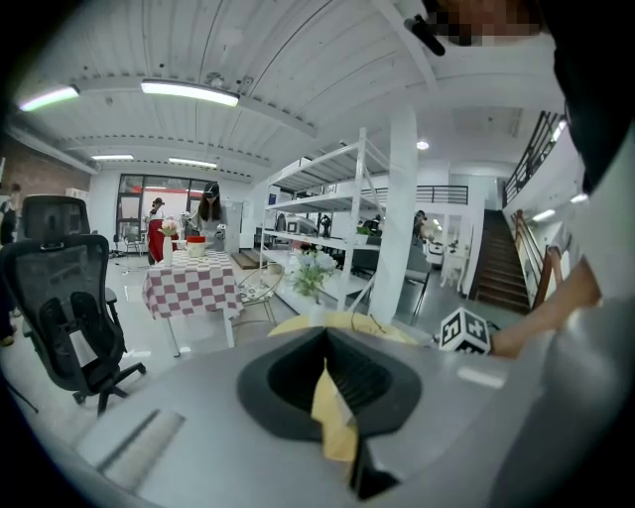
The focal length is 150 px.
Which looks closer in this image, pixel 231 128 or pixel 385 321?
pixel 385 321

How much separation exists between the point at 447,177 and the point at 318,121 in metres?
6.367

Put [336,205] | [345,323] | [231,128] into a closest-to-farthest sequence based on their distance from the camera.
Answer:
[345,323]
[336,205]
[231,128]

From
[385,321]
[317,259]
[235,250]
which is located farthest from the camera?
[235,250]

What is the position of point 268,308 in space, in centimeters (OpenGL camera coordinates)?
(-71.2, -75.5, -190.3)

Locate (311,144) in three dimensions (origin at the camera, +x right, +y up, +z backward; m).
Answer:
(-0.179, 2.003, -2.403)

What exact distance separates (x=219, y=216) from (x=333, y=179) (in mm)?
1555

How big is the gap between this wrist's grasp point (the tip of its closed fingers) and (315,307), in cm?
44.3

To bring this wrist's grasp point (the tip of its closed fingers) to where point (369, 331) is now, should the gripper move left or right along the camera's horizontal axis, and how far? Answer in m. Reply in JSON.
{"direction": "right", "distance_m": 0.196}

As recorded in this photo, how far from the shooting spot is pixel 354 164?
1.406m

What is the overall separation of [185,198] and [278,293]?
4.875 metres

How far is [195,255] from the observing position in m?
1.161

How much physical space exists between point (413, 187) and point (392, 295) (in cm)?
106.7

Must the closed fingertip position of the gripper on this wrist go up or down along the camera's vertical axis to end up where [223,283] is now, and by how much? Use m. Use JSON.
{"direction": "down", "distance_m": 0.177}

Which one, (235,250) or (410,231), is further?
(235,250)

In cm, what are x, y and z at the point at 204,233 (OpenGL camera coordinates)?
(-135.1, 22.3, -148.4)

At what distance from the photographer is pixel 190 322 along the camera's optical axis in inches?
50.45

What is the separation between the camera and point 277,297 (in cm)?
223.1

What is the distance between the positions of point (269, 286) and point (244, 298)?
1231mm

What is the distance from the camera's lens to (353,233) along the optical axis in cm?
110.7

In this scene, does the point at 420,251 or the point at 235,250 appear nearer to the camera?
the point at 420,251

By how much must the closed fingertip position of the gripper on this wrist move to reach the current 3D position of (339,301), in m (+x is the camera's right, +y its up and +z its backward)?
(0.149, -0.345, -1.079)

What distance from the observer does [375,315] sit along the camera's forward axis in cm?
142.0

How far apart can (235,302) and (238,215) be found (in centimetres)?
444.8

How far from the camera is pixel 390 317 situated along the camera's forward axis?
1427 mm

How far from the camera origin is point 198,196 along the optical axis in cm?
405.0

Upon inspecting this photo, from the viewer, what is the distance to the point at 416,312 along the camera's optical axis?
1663mm
